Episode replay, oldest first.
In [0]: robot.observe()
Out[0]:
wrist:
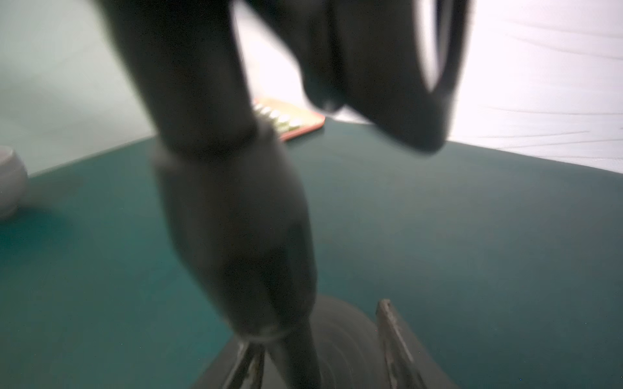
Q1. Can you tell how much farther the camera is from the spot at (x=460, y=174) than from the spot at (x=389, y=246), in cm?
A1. 11

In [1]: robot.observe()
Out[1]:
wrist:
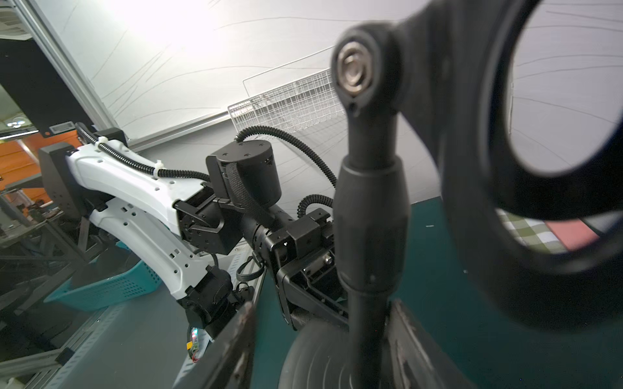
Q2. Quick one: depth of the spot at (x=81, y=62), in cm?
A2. 54

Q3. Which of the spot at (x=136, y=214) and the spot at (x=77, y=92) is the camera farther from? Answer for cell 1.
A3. spot at (x=77, y=92)

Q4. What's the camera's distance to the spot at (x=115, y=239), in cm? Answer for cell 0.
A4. 25

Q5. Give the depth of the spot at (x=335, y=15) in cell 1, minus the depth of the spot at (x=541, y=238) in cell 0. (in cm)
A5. 27

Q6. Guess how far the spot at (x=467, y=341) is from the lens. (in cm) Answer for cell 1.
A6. 34

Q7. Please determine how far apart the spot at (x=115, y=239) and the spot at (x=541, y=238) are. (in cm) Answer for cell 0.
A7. 48

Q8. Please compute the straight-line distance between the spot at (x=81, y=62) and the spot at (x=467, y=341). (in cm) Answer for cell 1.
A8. 99

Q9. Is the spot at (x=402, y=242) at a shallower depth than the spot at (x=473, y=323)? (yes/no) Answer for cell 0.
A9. no

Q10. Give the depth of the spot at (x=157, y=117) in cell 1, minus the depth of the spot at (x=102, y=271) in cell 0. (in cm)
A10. 38

